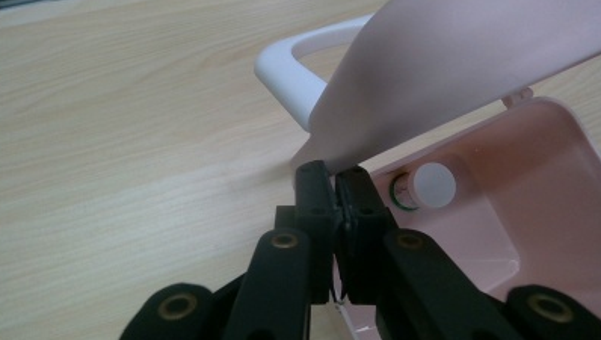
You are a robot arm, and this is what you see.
pixel (x=178, y=204) camera distance: 0.31 meters
sensor-to-pixel (x=308, y=204) distance: 0.09 meters
less depth (pixel (x=432, y=62) vs pixel (x=302, y=18)): pixel (x=432, y=62)
camera range to pixel (x=432, y=256): 0.07 meters
estimated depth of pixel (x=319, y=283): 0.08 meters
depth at pixel (x=30, y=32): 0.33 meters
